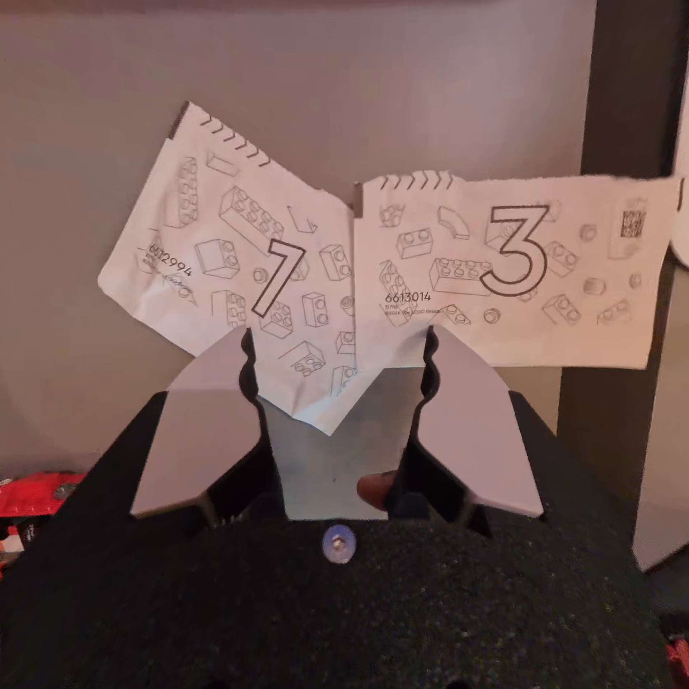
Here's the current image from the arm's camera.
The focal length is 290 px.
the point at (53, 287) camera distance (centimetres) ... 14.1
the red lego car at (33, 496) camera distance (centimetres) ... 14.2
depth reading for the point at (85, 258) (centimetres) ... 13.9
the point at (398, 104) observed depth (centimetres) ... 12.4
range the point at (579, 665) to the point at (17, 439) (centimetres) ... 24.3
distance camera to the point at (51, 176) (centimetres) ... 13.1
